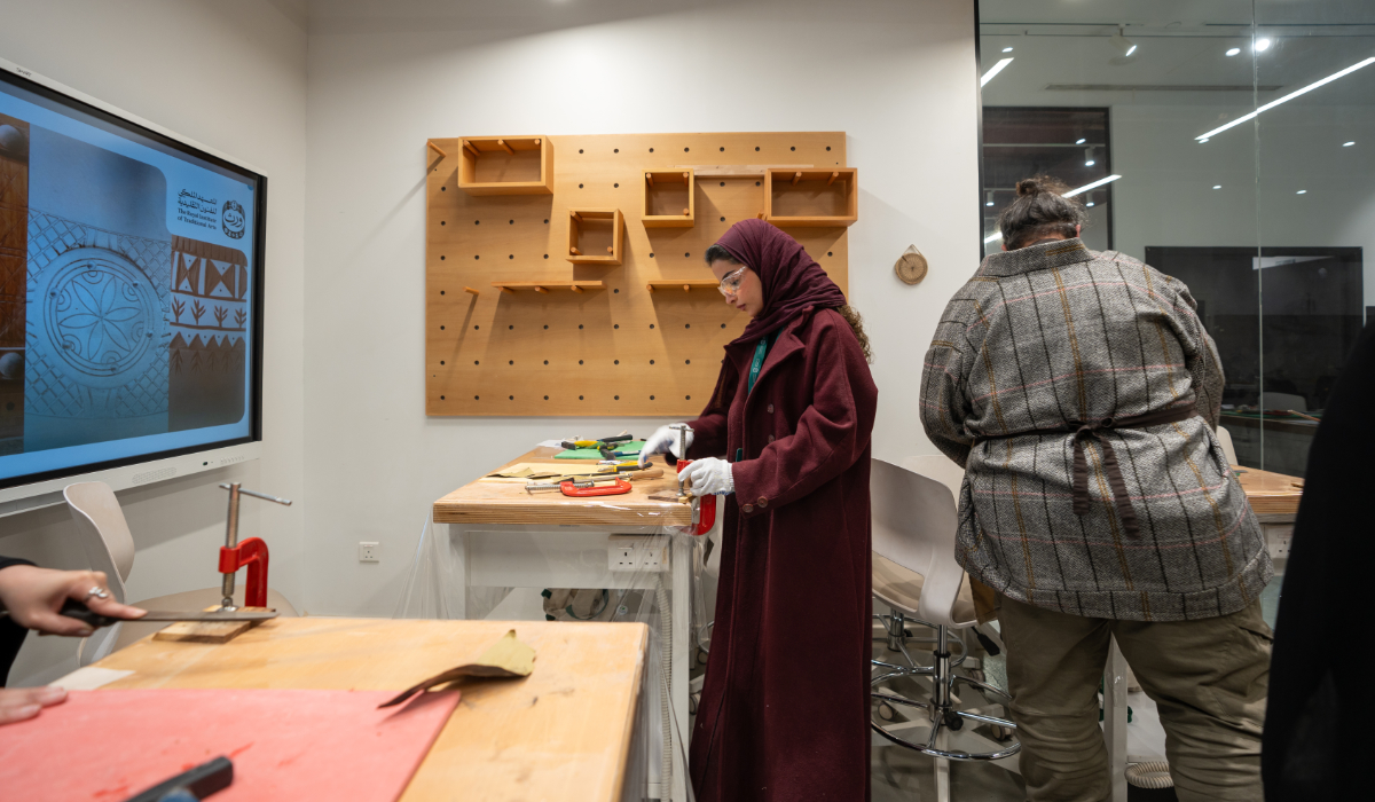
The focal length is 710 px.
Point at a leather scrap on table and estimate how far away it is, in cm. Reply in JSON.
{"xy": [484, 666], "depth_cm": 79.2}
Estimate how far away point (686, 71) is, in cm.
259.4
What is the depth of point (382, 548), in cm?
266.6
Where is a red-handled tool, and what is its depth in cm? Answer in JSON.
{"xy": [243, 553], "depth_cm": 97.1}
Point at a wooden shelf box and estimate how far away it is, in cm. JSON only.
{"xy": [507, 165], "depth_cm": 258.1}
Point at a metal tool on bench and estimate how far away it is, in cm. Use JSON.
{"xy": [157, 615], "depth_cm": 80.6}
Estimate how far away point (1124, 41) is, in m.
2.551
